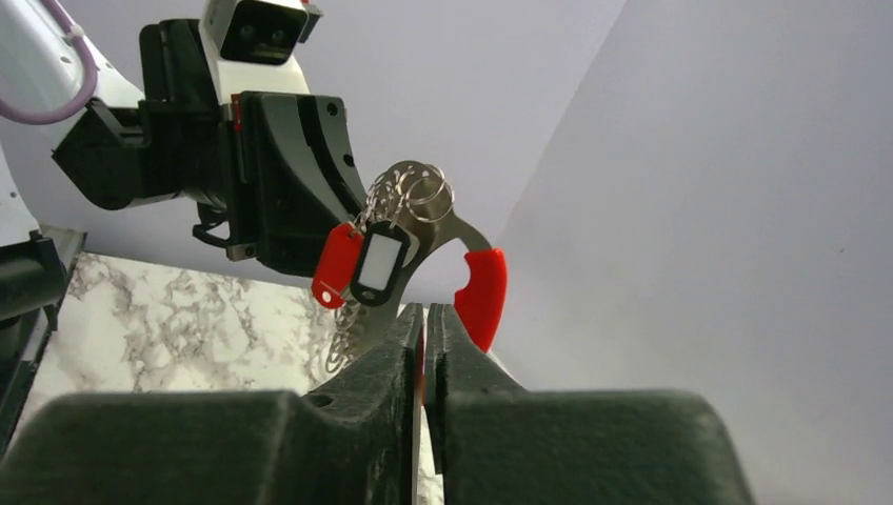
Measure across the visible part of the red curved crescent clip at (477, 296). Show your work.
True size ≈ 2.4 cm
Endpoints: (456, 293), (504, 302)
Size in the image = √((504 − 456)² + (302 − 293)²) = 49 px
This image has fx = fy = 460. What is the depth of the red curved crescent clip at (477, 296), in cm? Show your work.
Distance from the camera = focal length × true size ÷ size in the image = 460 × 2.4 ÷ 49 = 22.5 cm
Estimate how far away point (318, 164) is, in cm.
26.7
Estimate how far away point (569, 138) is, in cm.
92.6
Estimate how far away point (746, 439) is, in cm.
57.7
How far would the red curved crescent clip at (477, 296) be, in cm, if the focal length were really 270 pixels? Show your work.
Distance from the camera = focal length × true size ÷ size in the image = 270 × 2.4 ÷ 49 = 13.2 cm
